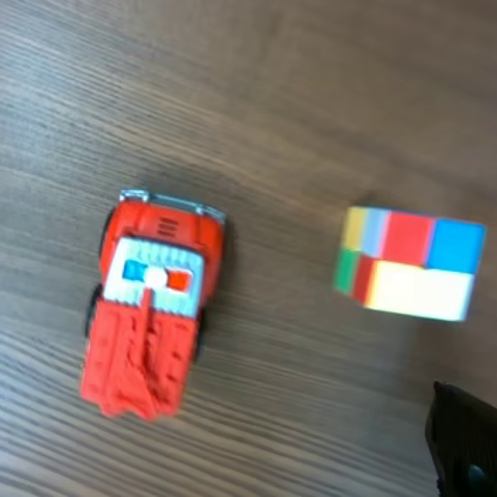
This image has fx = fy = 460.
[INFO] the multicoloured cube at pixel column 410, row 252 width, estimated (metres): 0.048
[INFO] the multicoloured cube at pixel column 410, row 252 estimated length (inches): 2.7
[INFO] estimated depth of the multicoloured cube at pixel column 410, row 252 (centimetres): 21.8
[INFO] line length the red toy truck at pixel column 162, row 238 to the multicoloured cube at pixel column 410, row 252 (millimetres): 118
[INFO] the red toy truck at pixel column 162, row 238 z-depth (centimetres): 21.2
